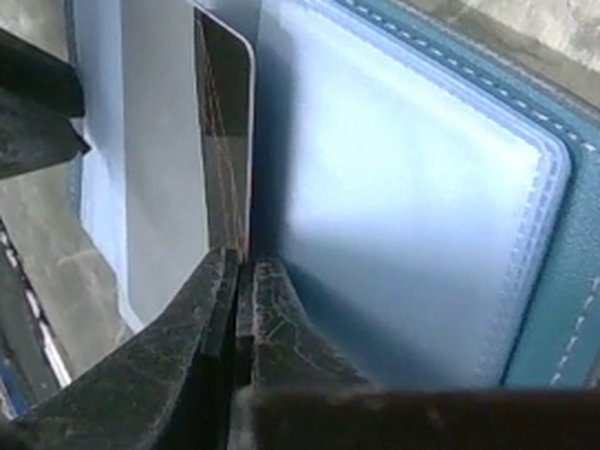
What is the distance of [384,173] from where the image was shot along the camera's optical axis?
122 millimetres

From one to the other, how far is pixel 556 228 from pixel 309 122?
4.7 cm

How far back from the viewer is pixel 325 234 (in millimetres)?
138

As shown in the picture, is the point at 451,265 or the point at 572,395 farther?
the point at 451,265

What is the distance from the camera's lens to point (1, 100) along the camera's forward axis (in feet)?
0.611

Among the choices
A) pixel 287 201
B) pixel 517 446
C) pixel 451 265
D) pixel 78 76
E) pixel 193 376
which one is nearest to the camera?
pixel 517 446

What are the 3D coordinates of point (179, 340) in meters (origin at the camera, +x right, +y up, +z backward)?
(-0.014, -0.013, -0.100)

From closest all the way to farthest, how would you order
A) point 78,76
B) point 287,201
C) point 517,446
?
point 517,446, point 287,201, point 78,76

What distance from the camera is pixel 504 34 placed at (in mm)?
109

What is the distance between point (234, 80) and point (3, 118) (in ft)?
0.237

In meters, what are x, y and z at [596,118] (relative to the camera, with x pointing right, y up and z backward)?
(0.033, 0.012, -0.097)

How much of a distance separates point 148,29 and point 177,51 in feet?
0.041

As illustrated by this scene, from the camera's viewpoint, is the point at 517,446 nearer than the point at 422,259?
Yes

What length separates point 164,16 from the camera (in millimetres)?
155

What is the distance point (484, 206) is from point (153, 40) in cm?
8.2

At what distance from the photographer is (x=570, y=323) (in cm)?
10.3

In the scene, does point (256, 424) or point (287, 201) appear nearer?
point (256, 424)

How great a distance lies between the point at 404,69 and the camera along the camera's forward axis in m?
0.114

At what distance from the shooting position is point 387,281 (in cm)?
12.7

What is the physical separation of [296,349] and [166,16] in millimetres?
81

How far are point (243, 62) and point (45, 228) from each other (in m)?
0.163

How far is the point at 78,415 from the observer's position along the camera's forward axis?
3.08 inches

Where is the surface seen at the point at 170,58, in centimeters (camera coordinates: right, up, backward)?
(-2.4, 3.1, -15.8)
